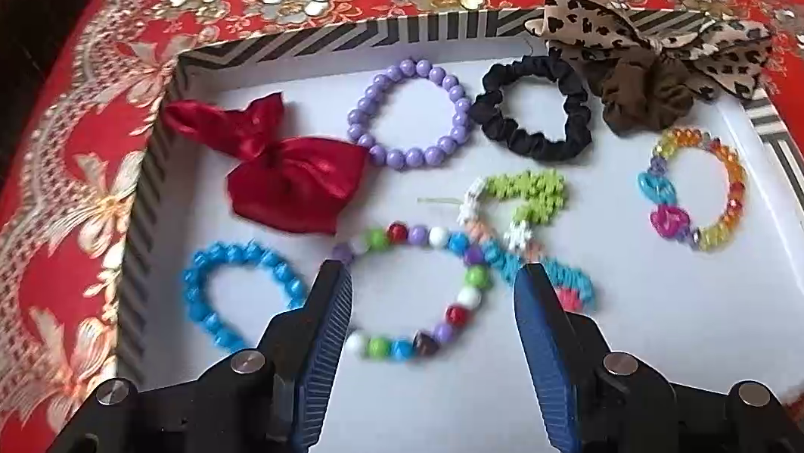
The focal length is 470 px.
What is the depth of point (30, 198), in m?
0.220
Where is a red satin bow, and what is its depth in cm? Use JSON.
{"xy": [295, 184], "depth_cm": 19.6}
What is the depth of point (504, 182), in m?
0.219
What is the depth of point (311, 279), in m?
0.197
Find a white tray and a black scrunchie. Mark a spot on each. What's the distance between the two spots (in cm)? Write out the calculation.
White tray: at (451, 426), depth ~ 16.4 cm
Black scrunchie: at (501, 129), depth ~ 22.9 cm
Difference across the image ~ 12.4 cm
Depth difference = 22.9 - 16.4 = 6.5 cm
Straight-line distance = sqrt(difference across the image**2 + depth difference**2) = sqrt(12.4**2 + 6.5**2) = 14.0 cm
